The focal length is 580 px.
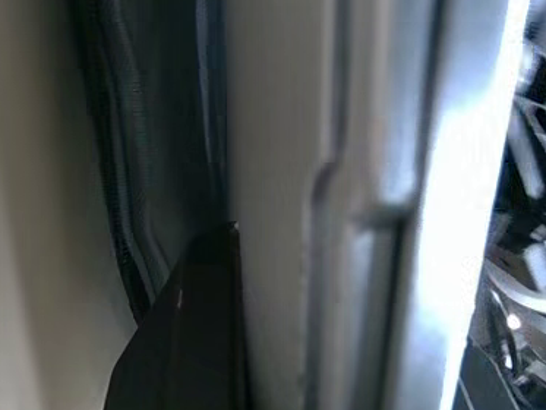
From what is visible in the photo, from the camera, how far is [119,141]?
0.09m

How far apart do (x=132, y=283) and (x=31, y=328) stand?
18mm

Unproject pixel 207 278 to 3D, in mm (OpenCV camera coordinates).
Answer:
(-8, 9, 71)

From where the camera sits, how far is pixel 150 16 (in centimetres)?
8.2

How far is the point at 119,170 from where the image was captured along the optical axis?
9.1 cm

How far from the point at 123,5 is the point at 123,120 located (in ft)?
0.06

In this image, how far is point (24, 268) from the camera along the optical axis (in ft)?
0.30

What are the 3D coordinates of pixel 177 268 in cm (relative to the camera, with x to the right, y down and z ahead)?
(-1.2, 0.8, 7.3)

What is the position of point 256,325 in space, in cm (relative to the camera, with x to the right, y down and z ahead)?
(-0.2, 1.3, 6.4)

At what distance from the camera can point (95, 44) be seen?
8.4 centimetres

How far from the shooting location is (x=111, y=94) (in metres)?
0.09

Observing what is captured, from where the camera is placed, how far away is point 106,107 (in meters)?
0.09

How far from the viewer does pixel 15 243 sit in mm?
88

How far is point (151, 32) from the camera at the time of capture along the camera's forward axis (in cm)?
8.3
